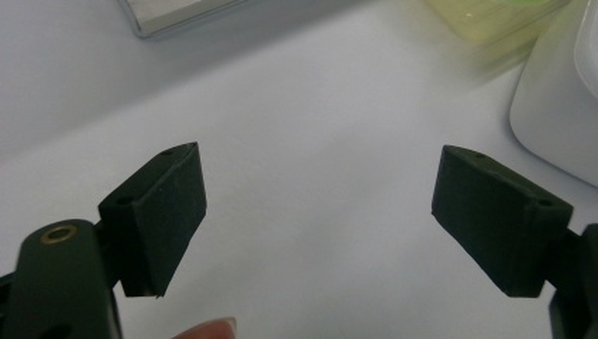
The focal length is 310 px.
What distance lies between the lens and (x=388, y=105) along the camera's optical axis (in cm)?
19.9

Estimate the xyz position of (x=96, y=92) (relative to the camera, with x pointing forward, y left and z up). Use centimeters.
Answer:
(19.1, 12.7, 4.9)

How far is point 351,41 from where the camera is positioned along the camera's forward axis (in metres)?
0.216

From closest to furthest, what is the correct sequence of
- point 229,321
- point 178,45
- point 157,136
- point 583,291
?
point 583,291
point 229,321
point 157,136
point 178,45

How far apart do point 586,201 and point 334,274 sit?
158 mm

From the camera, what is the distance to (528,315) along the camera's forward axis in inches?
6.19

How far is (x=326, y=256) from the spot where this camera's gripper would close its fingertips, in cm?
7.6

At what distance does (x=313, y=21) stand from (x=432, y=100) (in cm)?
10.0

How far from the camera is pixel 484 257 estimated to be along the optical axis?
0.279 ft

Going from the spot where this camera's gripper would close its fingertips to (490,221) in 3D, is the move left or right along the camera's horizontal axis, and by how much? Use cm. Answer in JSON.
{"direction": "right", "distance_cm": 4.7}

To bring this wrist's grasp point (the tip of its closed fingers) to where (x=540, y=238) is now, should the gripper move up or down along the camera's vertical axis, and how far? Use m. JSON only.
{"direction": "down", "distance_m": 0.021}

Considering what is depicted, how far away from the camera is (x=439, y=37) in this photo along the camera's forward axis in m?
0.221

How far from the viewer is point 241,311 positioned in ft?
0.496

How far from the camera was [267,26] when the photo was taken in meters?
0.217

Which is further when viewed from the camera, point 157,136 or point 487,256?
point 157,136

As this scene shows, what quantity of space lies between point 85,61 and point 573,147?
0.972 feet

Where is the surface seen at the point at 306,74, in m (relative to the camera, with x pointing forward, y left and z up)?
(0.204, -0.005, 0.064)

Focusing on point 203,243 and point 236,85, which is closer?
point 203,243

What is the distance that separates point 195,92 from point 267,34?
0.066 m

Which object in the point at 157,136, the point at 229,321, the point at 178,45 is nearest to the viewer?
the point at 229,321

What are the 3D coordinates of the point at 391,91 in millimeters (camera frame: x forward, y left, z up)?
(203, -61, 52)

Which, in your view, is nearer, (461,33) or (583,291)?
(583,291)

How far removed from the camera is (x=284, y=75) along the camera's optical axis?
0.665 feet

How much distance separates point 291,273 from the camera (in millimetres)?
159

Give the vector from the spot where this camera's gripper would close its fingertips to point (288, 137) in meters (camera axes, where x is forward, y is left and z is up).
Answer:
(0.079, 0.011, 0.015)

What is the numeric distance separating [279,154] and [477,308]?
13.4 centimetres

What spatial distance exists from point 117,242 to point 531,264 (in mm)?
100
